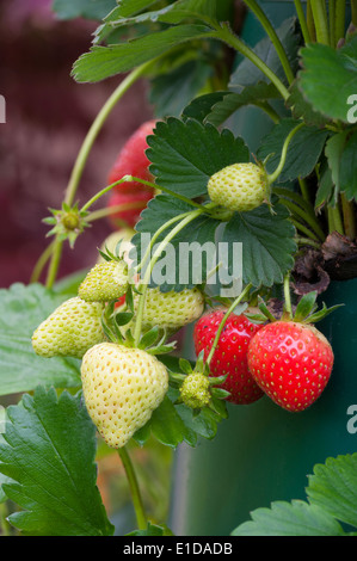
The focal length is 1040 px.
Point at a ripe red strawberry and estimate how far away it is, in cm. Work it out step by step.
Location: (229, 353)
Opposite edges: (214, 310), (247, 402)
Size in pixels = sqrt((247 - 214)**2 + (402 - 310)**2) = 98 px
True size ~ 3.6 cm
Distance = focal length * true size / size in pixels = 1040 * 3.6 / 98 = 38.2 cm
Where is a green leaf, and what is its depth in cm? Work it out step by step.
Location: (133, 53)
Opposite edges: (72, 74), (208, 28)
Size in pixels = sqrt((208 - 72)**2 + (74 - 28)**2) = 144 px
True size ~ 5.0 cm
Distance = focal length * true size / size in pixels = 1040 * 5.0 / 144 = 36.1 cm
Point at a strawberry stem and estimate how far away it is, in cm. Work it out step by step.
Location: (153, 264)
Opposite edges: (135, 345), (191, 210)
Size in pixels = sqrt((191 - 135)**2 + (345 - 210)**2) = 146 px
True size ~ 4.9 cm
Distance = focal length * true size / size in pixels = 1040 * 4.9 / 146 = 34.9 cm
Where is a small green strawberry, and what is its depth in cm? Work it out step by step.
Location: (122, 389)
Opposite edges: (119, 447), (122, 345)
Size in pixels = sqrt((122 - 119)**2 + (447 - 345)**2) = 102 px
True size ~ 3.3 cm
Distance = focal length * true size / size in pixels = 1040 * 3.3 / 102 = 33.6 cm
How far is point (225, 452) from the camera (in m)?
0.44
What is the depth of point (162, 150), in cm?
36.9
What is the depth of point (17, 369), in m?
0.47
